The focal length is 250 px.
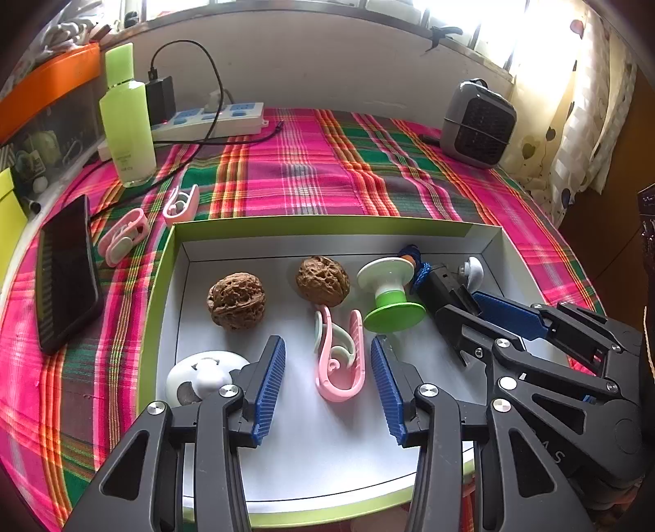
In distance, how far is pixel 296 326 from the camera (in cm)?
13.6

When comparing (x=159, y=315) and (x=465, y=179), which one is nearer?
(x=159, y=315)

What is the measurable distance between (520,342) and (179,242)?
190 mm

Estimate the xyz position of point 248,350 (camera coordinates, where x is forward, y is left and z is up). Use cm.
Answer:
(12.4, 4.1, -3.8)

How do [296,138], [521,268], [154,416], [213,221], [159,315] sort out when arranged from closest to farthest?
[154,416] → [159,315] → [213,221] → [521,268] → [296,138]

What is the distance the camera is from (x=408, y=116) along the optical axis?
460 millimetres

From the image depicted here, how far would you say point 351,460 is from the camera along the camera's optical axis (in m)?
0.10

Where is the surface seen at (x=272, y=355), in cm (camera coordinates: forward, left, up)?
(10.1, 2.3, -3.2)

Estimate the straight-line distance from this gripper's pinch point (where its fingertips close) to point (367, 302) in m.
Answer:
0.04

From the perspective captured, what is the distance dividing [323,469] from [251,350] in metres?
0.07

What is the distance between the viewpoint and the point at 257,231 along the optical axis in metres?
0.14

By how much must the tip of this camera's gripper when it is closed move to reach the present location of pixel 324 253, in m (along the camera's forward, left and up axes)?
(0.032, 0.002, 0.051)

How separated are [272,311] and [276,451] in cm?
7.6

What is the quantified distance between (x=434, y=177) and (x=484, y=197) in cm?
7.7

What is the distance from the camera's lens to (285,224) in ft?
0.46

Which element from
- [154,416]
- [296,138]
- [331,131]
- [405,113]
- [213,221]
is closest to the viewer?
[154,416]

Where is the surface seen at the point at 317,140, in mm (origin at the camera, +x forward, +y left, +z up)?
(282, 13, 173)

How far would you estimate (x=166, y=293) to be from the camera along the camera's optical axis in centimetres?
11.0

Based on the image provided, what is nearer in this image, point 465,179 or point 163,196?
point 163,196

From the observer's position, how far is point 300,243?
0.501ft

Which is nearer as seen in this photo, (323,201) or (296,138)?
(323,201)

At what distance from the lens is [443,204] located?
23.5cm

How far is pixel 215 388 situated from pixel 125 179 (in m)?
0.24

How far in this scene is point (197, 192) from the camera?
0.18m

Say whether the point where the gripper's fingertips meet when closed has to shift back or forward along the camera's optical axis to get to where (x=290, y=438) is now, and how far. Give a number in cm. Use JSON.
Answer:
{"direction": "back", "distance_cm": 2.9}

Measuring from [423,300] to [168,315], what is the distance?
5.87 inches

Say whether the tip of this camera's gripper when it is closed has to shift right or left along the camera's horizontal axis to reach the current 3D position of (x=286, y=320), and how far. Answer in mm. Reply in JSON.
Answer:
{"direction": "left", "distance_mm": 22}
